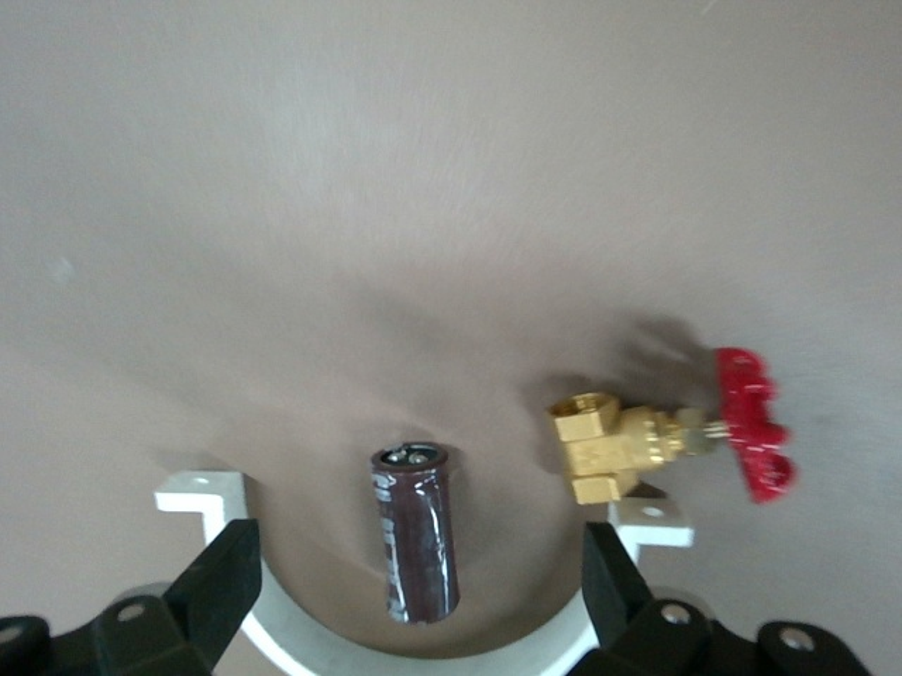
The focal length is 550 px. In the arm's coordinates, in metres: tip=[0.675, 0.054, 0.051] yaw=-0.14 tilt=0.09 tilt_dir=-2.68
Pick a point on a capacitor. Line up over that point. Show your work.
Capacitor: pixel (416, 533)
Going straight down, the gripper lands at: (433, 506)
Gap right in the picture ≈ -0.007 m
Gap up in the picture ≈ -0.010 m
Picture right, in the arm's axes = (cos(yaw), sin(yaw)) = (cos(-0.14), sin(-0.14)) = (0.990, -0.140)
Picture up, in the arm's axes = (-sin(yaw), cos(yaw)) = (0.140, 0.990)
Move = gap right × picture right + gap up × picture up = -0.007 × (0.990, -0.140) + (-0.010) × (0.140, 0.990) = (-0.008, -0.009) m
Target = tip + move = (0.675, 0.054) + (-0.008, -0.009) = (0.667, 0.045) m
Distance to move = √((-0.008)² + (-0.009)²) = 0.012 m
Lined up before the move (within 0.02 m)? 0.012 < 0.02, so yes
